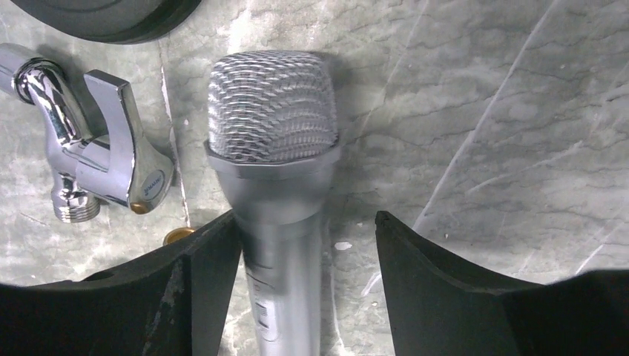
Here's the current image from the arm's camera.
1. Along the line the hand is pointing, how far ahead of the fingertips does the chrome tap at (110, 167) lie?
Approximately 7 millimeters.
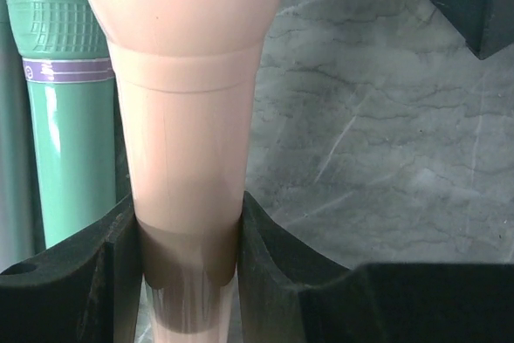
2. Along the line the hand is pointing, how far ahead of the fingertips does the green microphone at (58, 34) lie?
Approximately 40 millimeters.
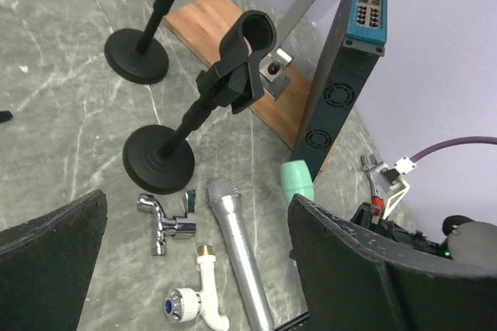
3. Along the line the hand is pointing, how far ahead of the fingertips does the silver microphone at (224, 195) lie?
Approximately 162 millimeters.
